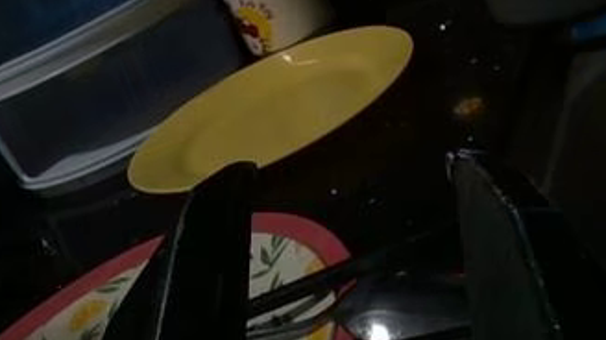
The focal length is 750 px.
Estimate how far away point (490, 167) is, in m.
0.101
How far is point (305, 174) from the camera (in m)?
0.421
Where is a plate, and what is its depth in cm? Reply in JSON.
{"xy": [303, 91], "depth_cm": 56.0}
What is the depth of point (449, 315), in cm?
23.0
